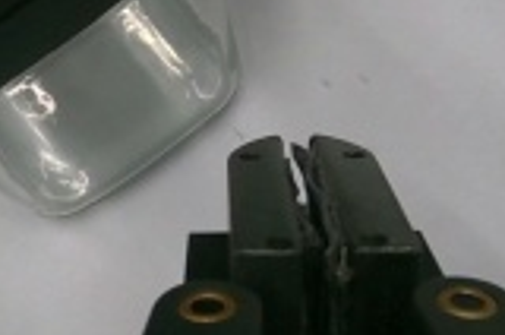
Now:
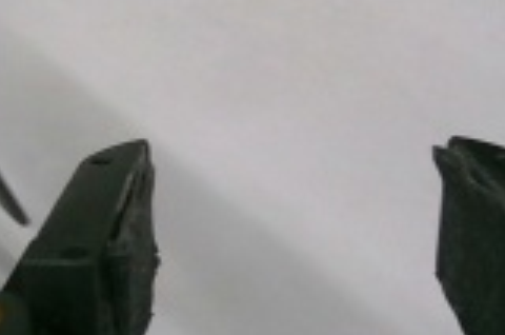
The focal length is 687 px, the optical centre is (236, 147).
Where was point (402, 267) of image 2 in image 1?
out of view
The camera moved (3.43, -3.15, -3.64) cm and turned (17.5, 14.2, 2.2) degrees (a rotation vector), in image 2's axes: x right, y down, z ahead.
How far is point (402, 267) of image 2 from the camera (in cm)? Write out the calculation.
Same point in image 1: out of view, so can't triangulate
Depth by eye ≈ 25.1 cm
